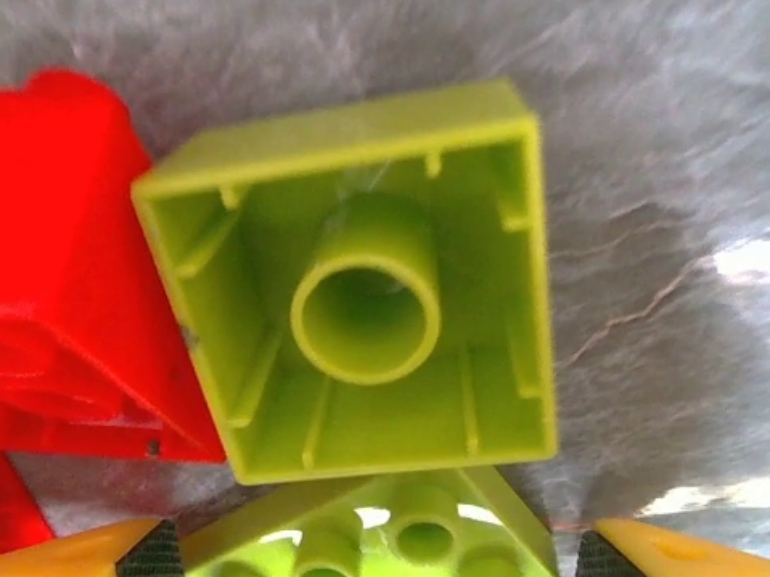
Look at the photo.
Query: If a robot sorting these two by position mixed up its rule and ordered them left-to-right instead of right-to-left, which comes first, the glossy red brick at (7, 280) or the hollow square yellow-green brick at (360, 296)?
Result: the glossy red brick
Query: Suppose the glossy red brick at (7, 280) is dragged straight away from the hollow square yellow-green brick at (360, 296). Which way does it move in the camera's view, left or right?
Result: left
Query: Using a depth slice that isolates whichever of the hollow square yellow-green brick at (360, 296) and the glossy red brick at (7, 280) is nearer, would the slice exclude the glossy red brick at (7, 280)?
Result: no
